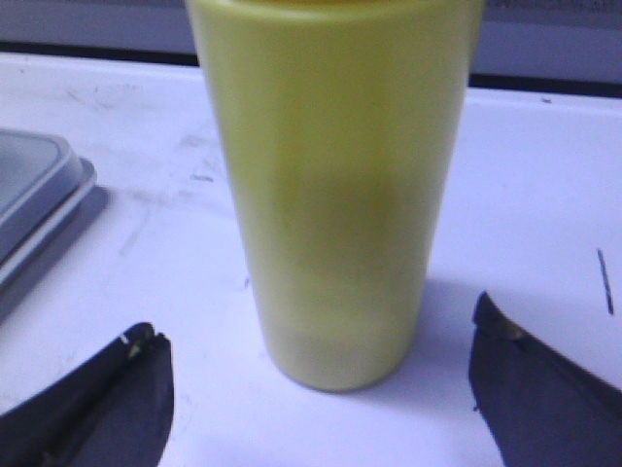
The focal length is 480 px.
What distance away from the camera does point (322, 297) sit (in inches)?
5.62

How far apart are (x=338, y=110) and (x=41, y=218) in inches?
7.26

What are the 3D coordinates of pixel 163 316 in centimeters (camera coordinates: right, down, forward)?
(-6.3, 4.1, 21.1)

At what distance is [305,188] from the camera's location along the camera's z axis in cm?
11.3

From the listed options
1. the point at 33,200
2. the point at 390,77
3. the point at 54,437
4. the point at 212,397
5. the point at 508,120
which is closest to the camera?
the point at 54,437

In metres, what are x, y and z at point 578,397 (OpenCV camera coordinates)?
(0.043, 0.028, 0.076)

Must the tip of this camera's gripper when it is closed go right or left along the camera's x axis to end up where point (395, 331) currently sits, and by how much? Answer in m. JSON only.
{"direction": "right", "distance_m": 0.027}

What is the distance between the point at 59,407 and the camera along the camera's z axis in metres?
0.078

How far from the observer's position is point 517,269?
22.2cm

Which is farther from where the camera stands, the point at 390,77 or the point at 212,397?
the point at 212,397

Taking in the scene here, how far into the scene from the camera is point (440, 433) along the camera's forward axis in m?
0.170

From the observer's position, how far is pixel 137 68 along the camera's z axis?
0.386 metres

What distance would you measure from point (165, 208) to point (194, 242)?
0.034m

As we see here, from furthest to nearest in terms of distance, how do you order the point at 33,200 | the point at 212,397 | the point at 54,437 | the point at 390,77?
the point at 33,200 > the point at 212,397 > the point at 390,77 > the point at 54,437

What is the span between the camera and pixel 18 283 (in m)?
0.224

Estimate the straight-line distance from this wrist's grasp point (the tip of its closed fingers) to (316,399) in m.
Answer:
0.073

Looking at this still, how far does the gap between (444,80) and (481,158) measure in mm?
197

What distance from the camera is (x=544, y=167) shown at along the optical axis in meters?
0.274

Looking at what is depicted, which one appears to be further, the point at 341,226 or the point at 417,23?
the point at 341,226

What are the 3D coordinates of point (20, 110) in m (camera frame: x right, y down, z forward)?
(-0.205, -0.080, 0.345)

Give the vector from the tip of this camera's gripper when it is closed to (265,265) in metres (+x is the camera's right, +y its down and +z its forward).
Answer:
(-0.016, -0.019, 0.027)

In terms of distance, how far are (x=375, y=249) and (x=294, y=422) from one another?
8.3 centimetres

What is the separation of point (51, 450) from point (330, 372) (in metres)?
0.115

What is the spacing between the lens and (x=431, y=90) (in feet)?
0.327

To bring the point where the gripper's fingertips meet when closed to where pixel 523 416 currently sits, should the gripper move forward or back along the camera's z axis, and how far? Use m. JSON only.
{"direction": "back", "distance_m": 0.027}

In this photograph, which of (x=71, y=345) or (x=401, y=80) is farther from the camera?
(x=71, y=345)

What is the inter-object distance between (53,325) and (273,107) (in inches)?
6.51
